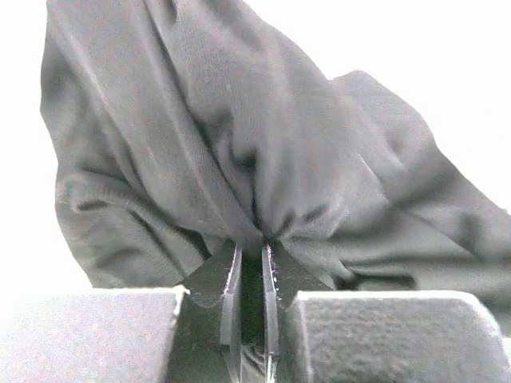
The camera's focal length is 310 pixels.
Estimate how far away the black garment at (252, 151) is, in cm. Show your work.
Real size ~ 19.1 cm
Opposite edges: (49, 133), (456, 169)
Size in the image = sqrt((456 - 49)**2 + (169 - 133)**2) = 409 px
Distance from the camera = focal length * real size / size in the image = 310 * 19.1 / 409 = 14.5 cm
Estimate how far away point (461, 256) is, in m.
0.16
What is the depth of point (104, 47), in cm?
12.1
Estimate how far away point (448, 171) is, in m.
0.15
